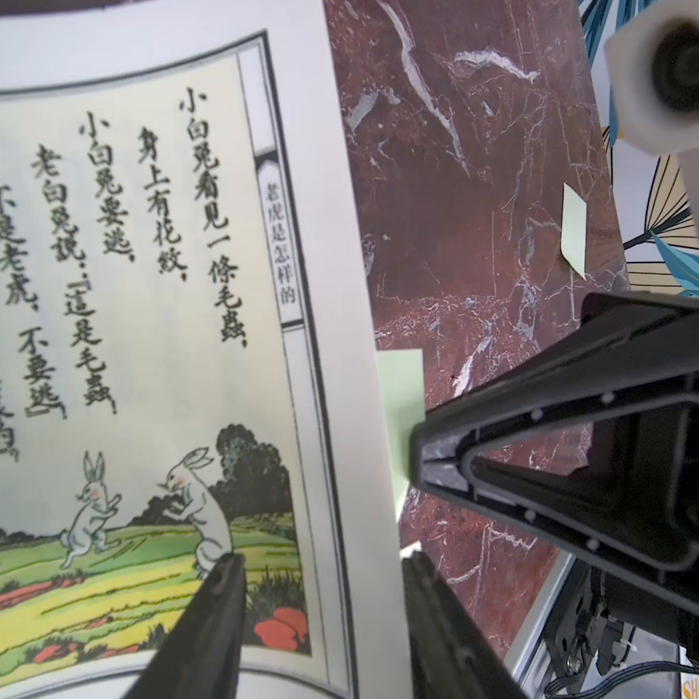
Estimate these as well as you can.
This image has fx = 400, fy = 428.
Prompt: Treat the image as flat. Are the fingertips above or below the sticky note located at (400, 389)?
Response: In the image, the fingertips are below the sticky note located at (400, 389).

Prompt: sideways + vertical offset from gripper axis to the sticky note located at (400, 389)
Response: In the end effector's frame, pointing the fingers straight at the sticky note located at (400, 389) calls for a shift of 23 millimetres to the right and 24 millimetres up.

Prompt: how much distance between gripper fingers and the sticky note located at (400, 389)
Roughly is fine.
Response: The sticky note located at (400, 389) is 49 millimetres away.

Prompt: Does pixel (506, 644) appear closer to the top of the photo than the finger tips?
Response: No.

